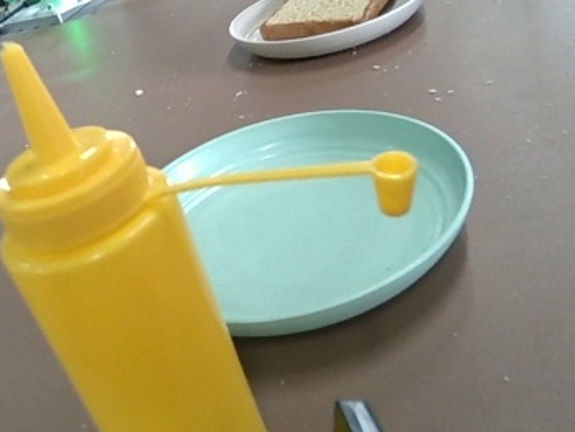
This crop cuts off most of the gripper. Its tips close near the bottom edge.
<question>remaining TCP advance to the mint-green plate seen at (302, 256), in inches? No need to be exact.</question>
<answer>about 7 inches</answer>
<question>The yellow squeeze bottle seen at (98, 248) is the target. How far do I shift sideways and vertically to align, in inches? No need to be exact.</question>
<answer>left 0 inches / up 2 inches</answer>
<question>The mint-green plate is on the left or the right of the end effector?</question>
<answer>right</answer>
